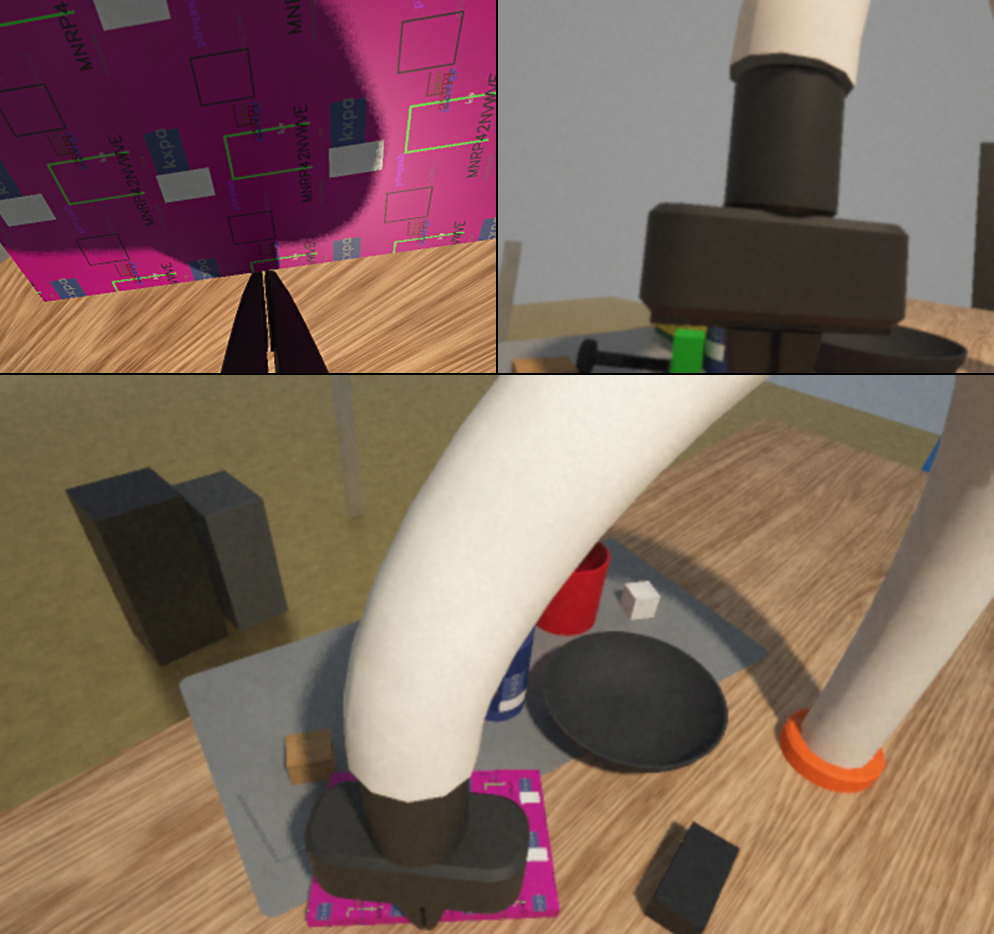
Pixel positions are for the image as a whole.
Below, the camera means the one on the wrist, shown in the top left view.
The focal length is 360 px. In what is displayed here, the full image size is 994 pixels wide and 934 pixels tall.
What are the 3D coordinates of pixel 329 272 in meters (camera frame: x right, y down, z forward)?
(0.035, 0.037, 0.159)

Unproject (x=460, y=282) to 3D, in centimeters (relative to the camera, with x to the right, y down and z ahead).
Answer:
(9.7, 4.4, 16.7)

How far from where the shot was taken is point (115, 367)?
0.19 meters

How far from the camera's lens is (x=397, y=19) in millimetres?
87

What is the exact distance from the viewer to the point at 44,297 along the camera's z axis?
0.14 metres

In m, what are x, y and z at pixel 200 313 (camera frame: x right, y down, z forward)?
(-0.022, 0.059, 0.171)

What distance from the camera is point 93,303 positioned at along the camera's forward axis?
0.16m

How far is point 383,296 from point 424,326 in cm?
3.7

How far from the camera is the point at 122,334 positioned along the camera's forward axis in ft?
0.58

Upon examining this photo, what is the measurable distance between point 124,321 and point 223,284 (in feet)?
0.17

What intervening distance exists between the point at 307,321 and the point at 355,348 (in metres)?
0.04

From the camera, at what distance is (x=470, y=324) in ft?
0.61

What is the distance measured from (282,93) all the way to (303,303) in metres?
0.11

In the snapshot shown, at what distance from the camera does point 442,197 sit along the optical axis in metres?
0.12

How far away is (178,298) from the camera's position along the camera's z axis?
0.16 meters

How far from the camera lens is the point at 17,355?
18.3 cm
